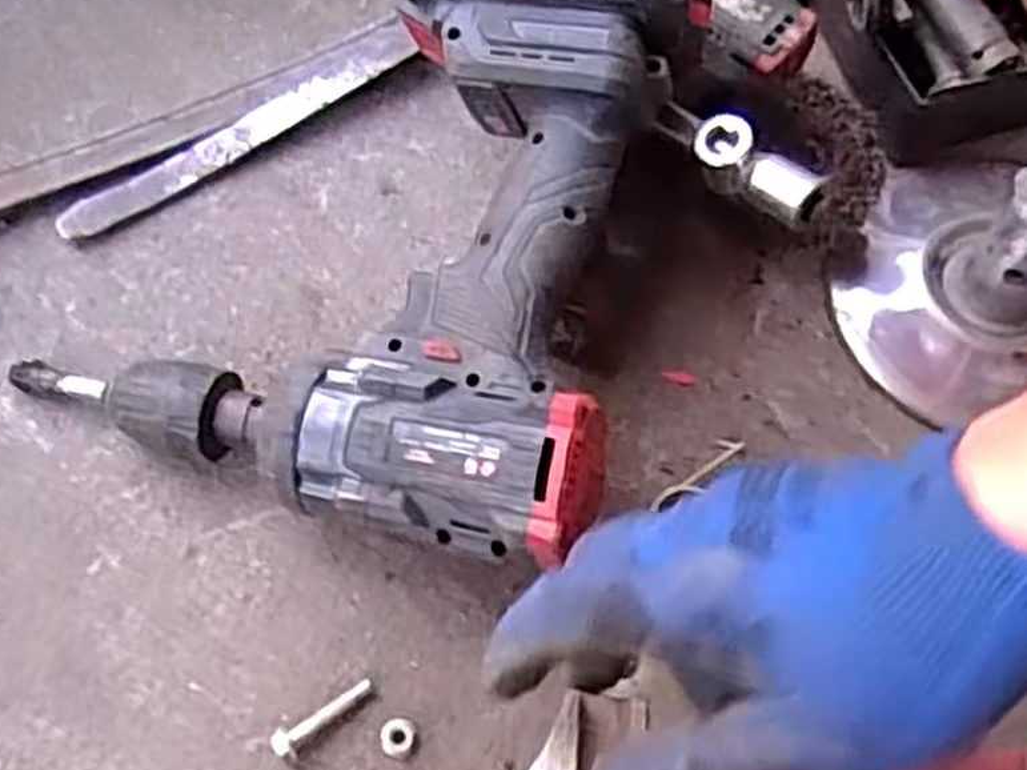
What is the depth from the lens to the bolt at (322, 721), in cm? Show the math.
Edge pixels: (276, 757), (368, 678)
True size parallel to the image plane ≈ 4.3 cm
Size in the image = √((368 - 276)² + (757 - 678)²) = 121 px
Focal length ≈ 1070 px
Distance = focal length · true size / size in the image = 1070 · 4.3 / 121 = 38.0 cm
